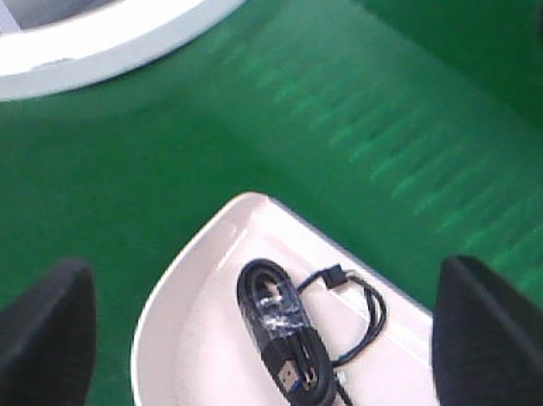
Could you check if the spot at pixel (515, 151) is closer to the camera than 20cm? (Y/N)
N
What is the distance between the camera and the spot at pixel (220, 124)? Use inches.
I'd estimate 21.0in.
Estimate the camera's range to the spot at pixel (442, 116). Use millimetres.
About 508mm from the camera.
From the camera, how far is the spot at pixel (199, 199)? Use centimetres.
50.2cm, roughly.
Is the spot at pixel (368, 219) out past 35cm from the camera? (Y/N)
Y
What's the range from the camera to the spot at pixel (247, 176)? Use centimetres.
I'd say 50.7cm.
